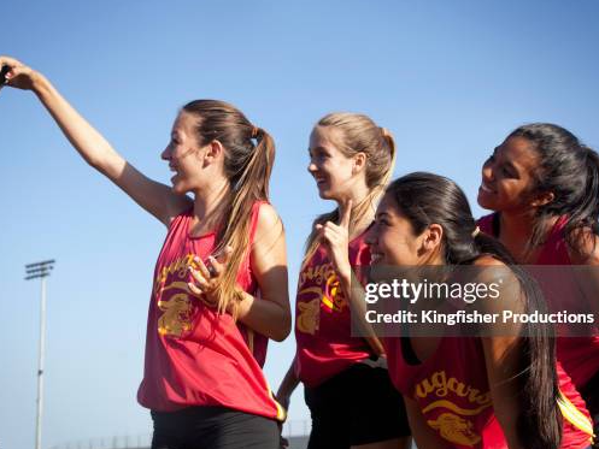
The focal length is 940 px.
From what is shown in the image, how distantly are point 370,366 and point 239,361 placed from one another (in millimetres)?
923

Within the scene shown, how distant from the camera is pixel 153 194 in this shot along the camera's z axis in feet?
17.0

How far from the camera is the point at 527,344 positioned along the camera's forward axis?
3.78 metres

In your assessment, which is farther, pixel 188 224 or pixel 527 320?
pixel 188 224

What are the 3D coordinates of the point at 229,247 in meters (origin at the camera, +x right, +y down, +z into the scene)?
(-0.33, 0.11, 4.48)

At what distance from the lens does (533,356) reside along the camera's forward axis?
374 centimetres

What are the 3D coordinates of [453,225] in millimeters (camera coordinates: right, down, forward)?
(676, 5, 4152)

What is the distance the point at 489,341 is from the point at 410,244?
0.64 meters

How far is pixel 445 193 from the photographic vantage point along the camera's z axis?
4.18 meters

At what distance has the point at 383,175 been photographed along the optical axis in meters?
5.64

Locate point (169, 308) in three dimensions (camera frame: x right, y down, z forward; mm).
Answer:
(-636, 412, 4606)

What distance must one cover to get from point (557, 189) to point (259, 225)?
1.51 m

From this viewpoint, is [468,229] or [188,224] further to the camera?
[188,224]

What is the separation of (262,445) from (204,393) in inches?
14.1

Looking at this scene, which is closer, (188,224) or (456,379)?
(456,379)

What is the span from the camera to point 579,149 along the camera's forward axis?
4.89m

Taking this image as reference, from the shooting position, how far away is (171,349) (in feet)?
14.8

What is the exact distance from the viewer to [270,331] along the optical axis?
4611 millimetres

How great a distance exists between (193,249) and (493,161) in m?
1.62

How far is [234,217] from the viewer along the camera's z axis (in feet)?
15.5

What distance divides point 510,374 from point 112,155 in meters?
2.52
